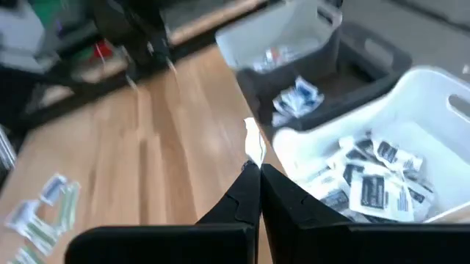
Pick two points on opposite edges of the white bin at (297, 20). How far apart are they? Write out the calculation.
Physical span: about 21.6 cm
Edges: (217, 33), (338, 37)
Span in the image = sqrt((338 - 217)^2 + (37 - 33)^2) = 121 px
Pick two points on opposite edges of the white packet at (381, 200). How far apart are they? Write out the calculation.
Physical span: about 4.2 cm
Edges: (380, 217), (385, 175)
Span in the image = sqrt((385 - 380)^2 + (217 - 175)^2) = 42 px
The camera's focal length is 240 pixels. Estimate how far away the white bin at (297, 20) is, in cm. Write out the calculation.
Depth = focal length * physical span / span in the image = 240 * 21.6 / 121 = 42.8 cm
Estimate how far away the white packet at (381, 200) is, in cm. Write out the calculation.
Depth = focal length * physical span / span in the image = 240 * 4.2 / 42 = 24.0 cm
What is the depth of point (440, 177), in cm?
25.4
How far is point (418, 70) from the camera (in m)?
0.256
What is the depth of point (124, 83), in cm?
60.4
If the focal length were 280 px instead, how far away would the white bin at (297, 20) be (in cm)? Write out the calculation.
Depth = focal length * physical span / span in the image = 280 * 21.6 / 121 = 50.0 cm
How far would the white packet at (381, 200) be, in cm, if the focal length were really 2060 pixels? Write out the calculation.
Depth = focal length * physical span / span in the image = 2060 * 4.2 / 42 = 206.0 cm
